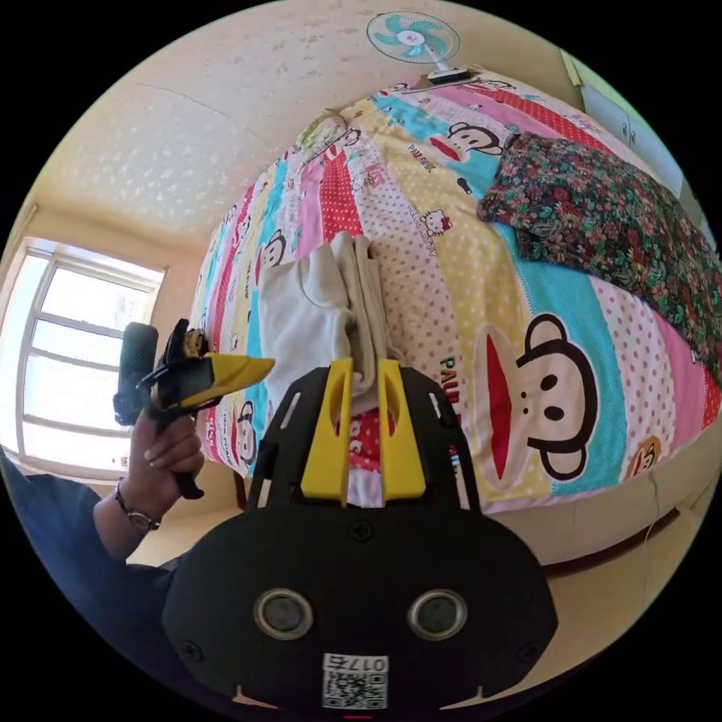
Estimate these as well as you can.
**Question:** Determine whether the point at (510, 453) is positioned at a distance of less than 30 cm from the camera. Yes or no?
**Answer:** Yes

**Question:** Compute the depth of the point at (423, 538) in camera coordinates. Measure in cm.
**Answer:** Along the camera's viewing axis, the point at (423, 538) is 4.2 cm out.

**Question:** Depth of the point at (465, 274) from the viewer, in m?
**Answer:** Measured from the camera, the point at (465, 274) is 0.272 m away.

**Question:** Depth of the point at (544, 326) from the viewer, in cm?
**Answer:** The z-distance from the camera to the point at (544, 326) is 20.4 cm.

